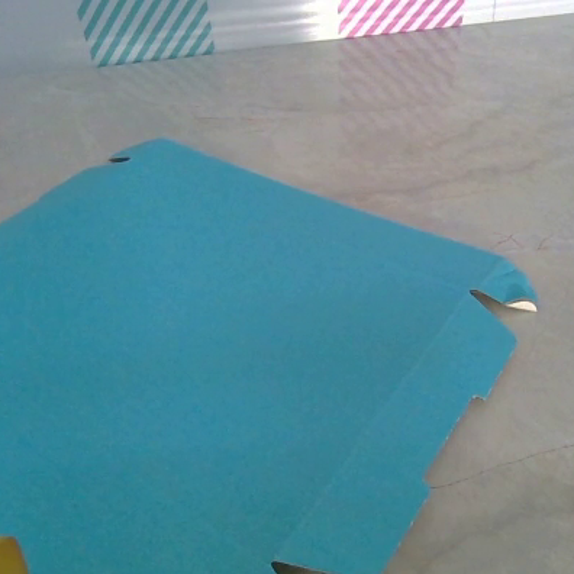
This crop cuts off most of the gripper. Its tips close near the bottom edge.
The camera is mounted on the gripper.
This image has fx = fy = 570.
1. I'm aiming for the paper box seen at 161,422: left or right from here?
left
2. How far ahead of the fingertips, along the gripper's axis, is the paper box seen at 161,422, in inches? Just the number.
3.7
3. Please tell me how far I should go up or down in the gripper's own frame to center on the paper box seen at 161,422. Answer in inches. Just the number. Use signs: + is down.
1.4
